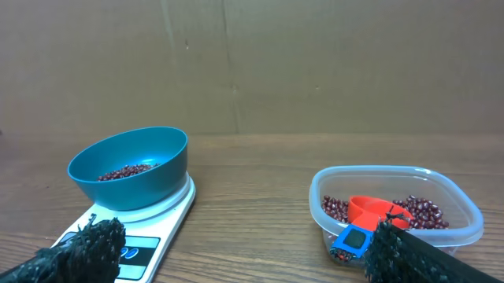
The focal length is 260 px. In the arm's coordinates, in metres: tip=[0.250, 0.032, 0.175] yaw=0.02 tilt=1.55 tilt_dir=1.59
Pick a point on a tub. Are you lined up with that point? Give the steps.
Tub: at (454, 200)
Spot straight below the gripper: below the image
Gap right in the image ≈ 0.210 m
Gap up in the image ≈ 0.149 m
Image right, in the arm's axes = (cos(yaw), sin(yaw)) = (cos(0.02), sin(0.02)) = (1.000, 0.020)
Image up, in the arm's axes = (-sin(yaw), cos(yaw)) = (-0.020, 1.000)
Move = gap right × image right + gap up × image up = 0.210 × (1.000, 0.020) + 0.149 × (-0.020, 1.000) = (0.207, 0.153) m
Target = tip + move = (0.250, 0.032) + (0.207, 0.153) = (0.457, 0.185) m
Length of the move = √(0.207² + 0.153²) = 0.257 m
Lined up (within 0.02 m)? 0.257 ≥ 0.02, so no
